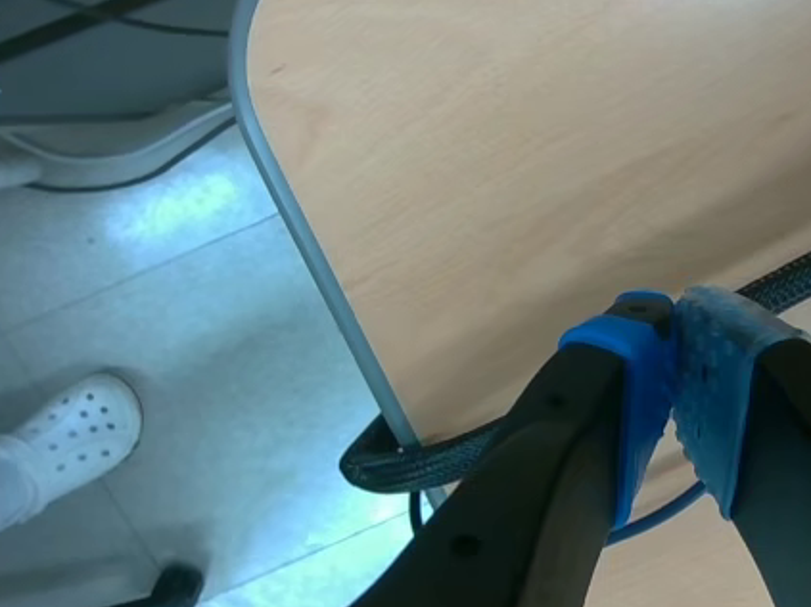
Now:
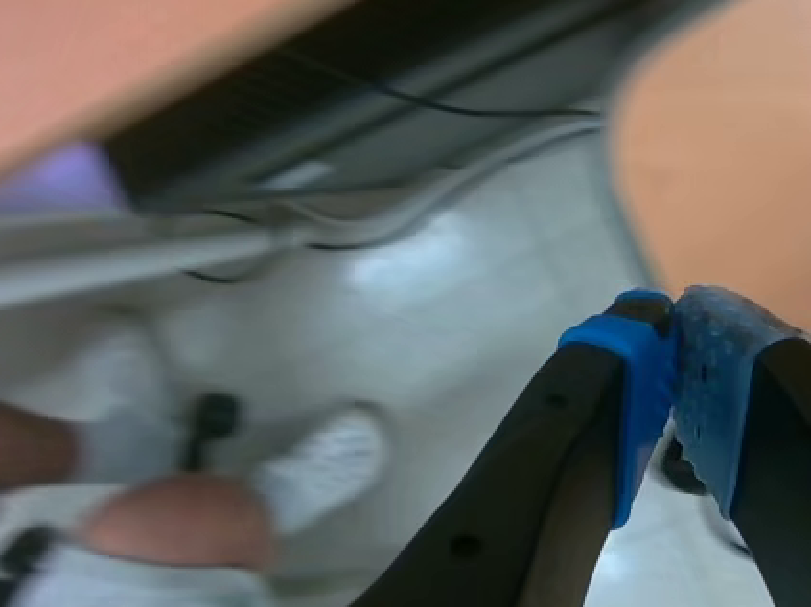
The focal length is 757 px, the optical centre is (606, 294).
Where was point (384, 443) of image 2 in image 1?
[137, 415]
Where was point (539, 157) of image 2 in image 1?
hidden
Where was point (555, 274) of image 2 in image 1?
hidden
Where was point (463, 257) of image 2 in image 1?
[228, 204]
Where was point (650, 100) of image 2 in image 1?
[291, 10]
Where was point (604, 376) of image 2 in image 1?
on the gripper
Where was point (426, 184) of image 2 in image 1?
[181, 119]
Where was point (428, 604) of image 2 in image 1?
on the gripper
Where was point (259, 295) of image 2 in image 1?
out of view
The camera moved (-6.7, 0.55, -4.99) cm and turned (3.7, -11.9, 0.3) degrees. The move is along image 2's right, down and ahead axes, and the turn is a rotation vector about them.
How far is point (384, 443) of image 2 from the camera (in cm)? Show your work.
Match in image 1: (137, 415)
Lens distortion: small
With the camera's turn undone = (137, 415) rotated by (-3.7, 11.9, -0.3) degrees = (329, 453)
Shift in x = 329 - 384 = -55 px
Pixels from centre = 329 - 606 = -277 px
Depth = (focal length * move right - pixels from centre * move ahead) / shift = (757 * (-6.7) - (-277) * (-4.99)) / (-55) = (-5071.9 - 1382.23) / (-55) = -6454.13 / (-55) = 117.3 cm
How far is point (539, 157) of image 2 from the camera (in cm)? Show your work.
Match in image 1: hidden, so can't triangulate
Depth ~ 105.5 cm
